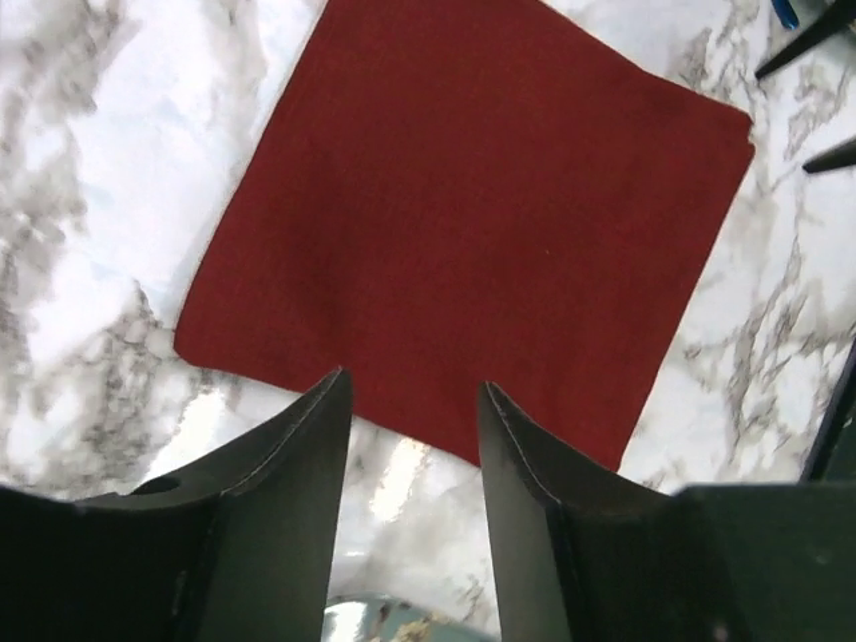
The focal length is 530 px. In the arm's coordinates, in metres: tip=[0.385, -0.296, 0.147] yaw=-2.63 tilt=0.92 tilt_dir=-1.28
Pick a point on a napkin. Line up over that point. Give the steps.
Napkin: at (474, 201)
Spot straight below the gripper: (352, 367)
Error right in the picture ≈ 0.065 m
Error up in the picture ≈ 0.089 m
Picture right, in the arm's axes = (cos(yaw), sin(yaw)) = (cos(-2.63), sin(-2.63)) = (-0.872, -0.490)
Picture up, in the arm's axes = (-sin(yaw), cos(yaw)) = (0.490, -0.872)
Move = error right · picture right + error up · picture up = 0.065 · (-0.872, -0.490) + 0.089 · (0.490, -0.872) = (-0.013, -0.109) m
New position = tip + move = (0.385, -0.296) + (-0.013, -0.109) = (0.372, -0.405) m
Distance to move = √((-0.013)² + (-0.109)²) = 0.110 m
Lined up before the move (within 0.02 m)? 0.110 ≥ 0.02, so no
